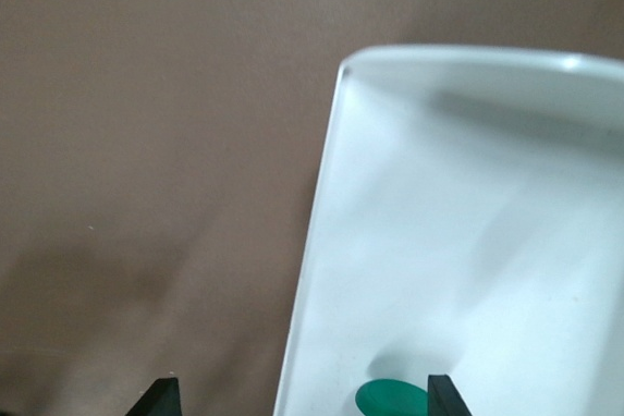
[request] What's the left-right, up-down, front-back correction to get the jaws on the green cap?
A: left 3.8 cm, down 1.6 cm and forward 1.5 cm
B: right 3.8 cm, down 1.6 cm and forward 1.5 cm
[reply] B
